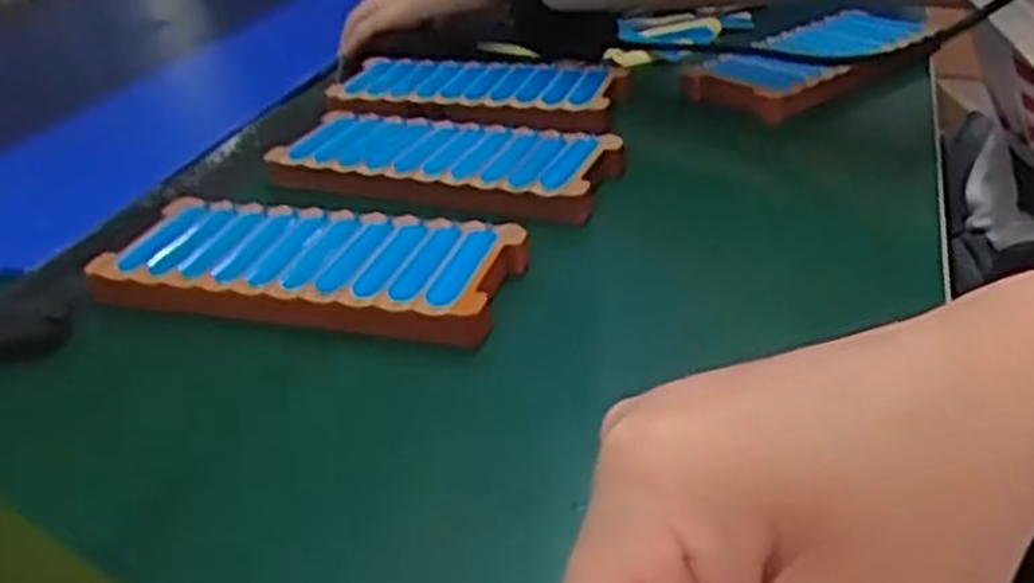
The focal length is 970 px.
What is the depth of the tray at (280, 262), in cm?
41.3
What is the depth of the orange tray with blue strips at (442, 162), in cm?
50.6
